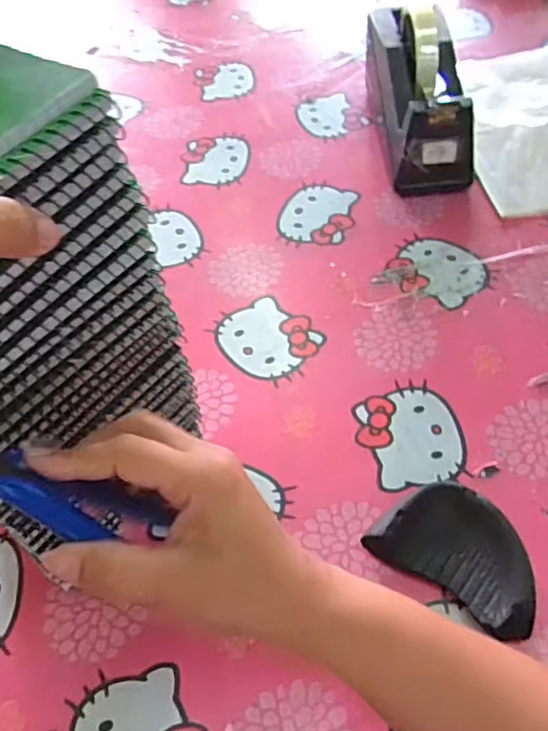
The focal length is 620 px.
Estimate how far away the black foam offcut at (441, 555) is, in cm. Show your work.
Endpoints: (373, 526), (531, 635)
True size ≈ 12.1 cm
Size in the image = √((531 − 373)² + (635 − 526)²) = 192 px
Distance from the camera = focal length × true size ÷ size in the image = 620 × 12.1 ÷ 192 = 39.1 cm
